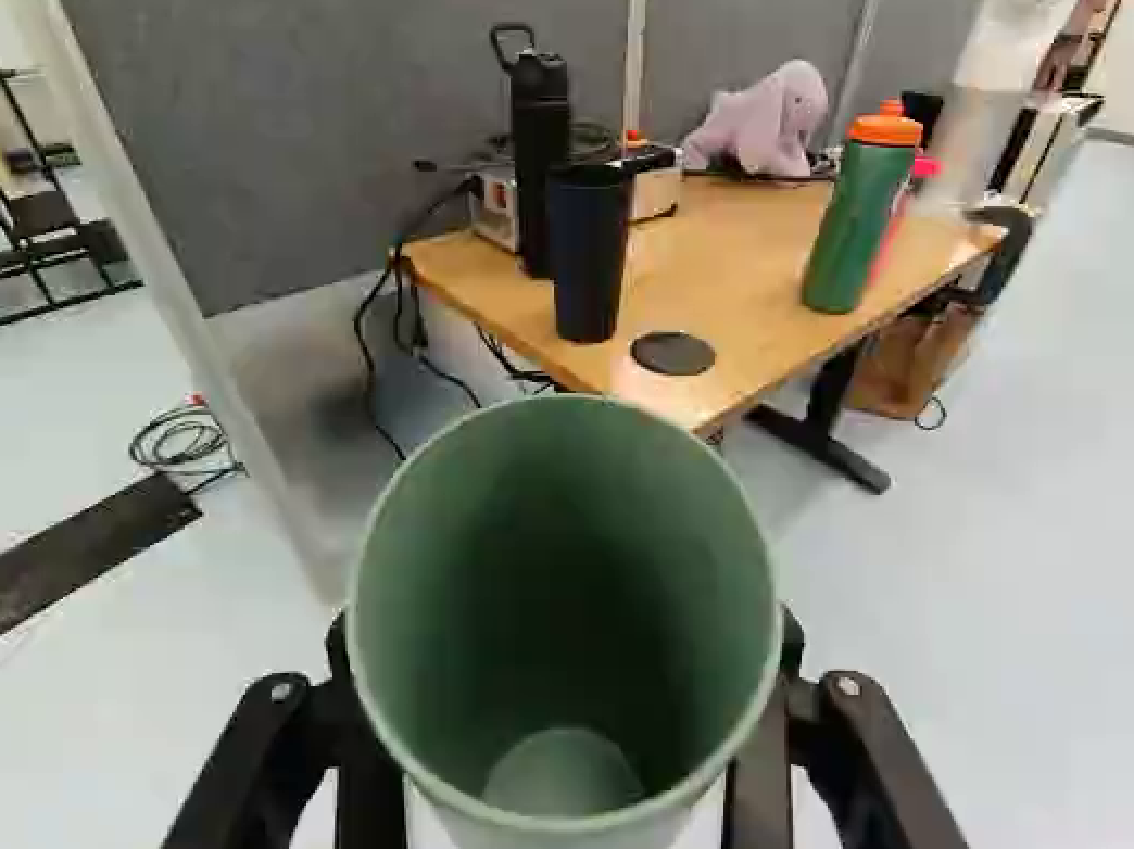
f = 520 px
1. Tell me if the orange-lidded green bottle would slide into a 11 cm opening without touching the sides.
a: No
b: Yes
b
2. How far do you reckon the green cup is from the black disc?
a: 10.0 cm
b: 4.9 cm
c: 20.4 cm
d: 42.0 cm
d
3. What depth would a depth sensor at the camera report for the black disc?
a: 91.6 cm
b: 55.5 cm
b
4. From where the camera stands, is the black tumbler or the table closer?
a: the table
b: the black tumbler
b
